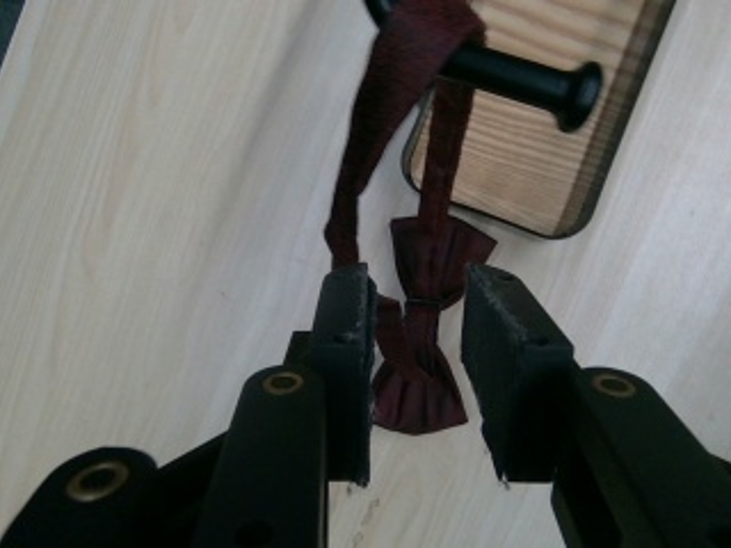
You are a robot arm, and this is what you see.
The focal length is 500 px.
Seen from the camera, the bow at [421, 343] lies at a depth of 27.1 centimeters.
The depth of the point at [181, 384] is 31.0 centimeters.
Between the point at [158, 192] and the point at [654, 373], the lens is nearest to the point at [654, 373].
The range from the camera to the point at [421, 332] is 26.9 centimeters.
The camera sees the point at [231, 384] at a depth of 30.5 centimeters.
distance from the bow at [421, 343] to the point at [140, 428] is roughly 18.9 centimeters
